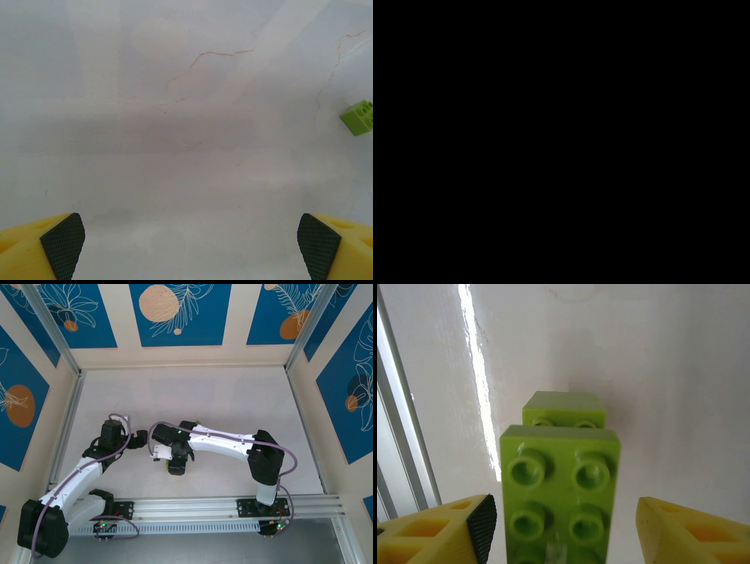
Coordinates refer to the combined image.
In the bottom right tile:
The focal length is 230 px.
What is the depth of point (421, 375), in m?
0.160
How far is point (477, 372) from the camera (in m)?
0.158
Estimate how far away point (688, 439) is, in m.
0.168
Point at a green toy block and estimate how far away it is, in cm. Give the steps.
Pixel: (560, 483)
Edges: (503, 493), (614, 493)
Apparent size = 614 - 503 = 111 px
True size ≈ 3.1 cm
Distance = focal length * true size / apparent size = 230 * 3.1 / 111 = 6.4 cm
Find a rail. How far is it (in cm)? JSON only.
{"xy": [400, 453], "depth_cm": 18.0}
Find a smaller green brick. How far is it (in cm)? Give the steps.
Pixel: (563, 407)
Edges: (523, 407), (605, 411)
Apparent size = sqrt((605 - 523)^2 + (411 - 407)^2) = 82 px
True size ≈ 3.1 cm
Distance = focal length * true size / apparent size = 230 * 3.1 / 82 = 8.7 cm
